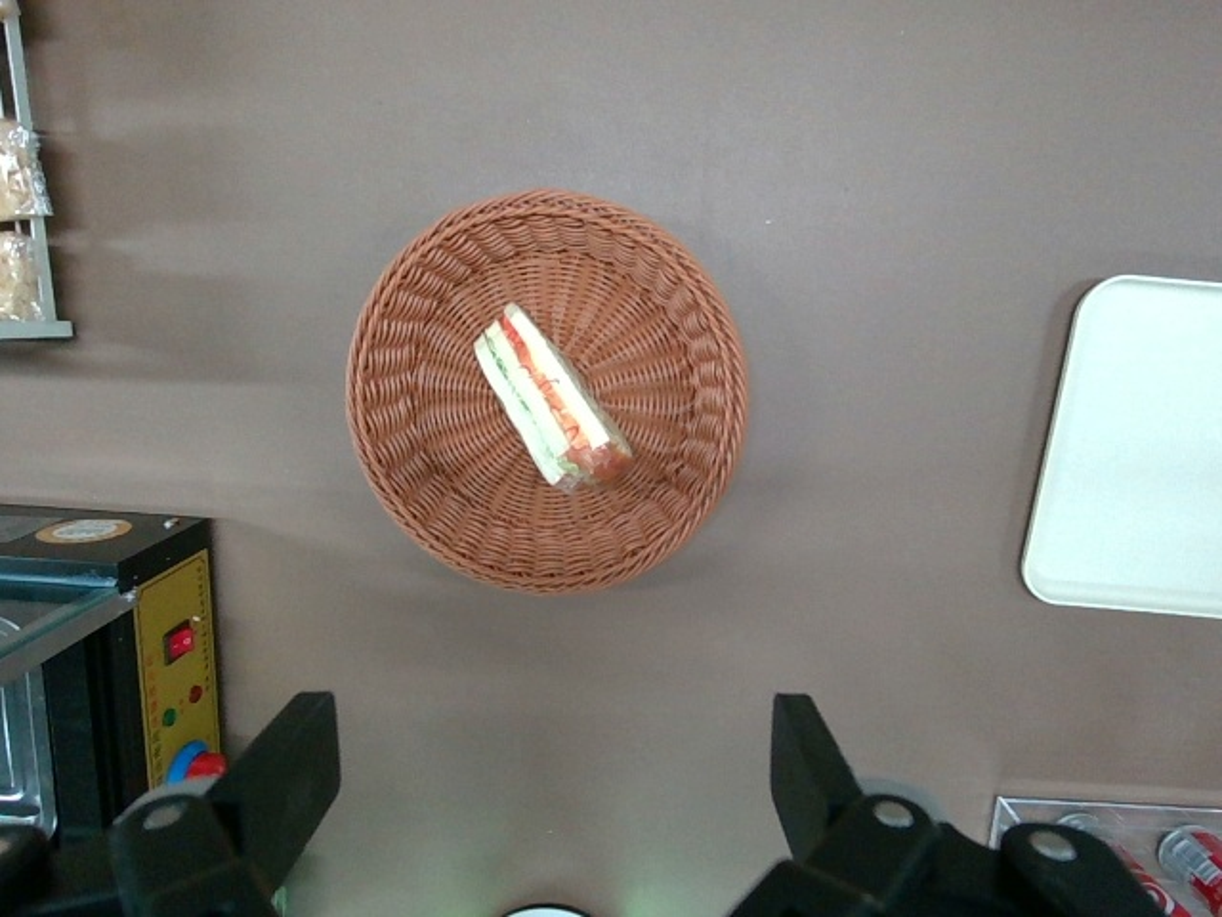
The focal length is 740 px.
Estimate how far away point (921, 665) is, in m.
0.632
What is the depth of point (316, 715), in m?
0.137
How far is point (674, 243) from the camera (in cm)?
51.3
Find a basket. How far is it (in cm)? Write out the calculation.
Position in the image: (430, 507)
Endpoints: (404, 250), (691, 536)
Span in pixels = √((691 - 404)² + (536 - 250)²) = 405 px
Actual span ≈ 29.1 cm
Depth = focal length × actual span / span in pixels = 740 × 29.1 / 405 = 53.2 cm
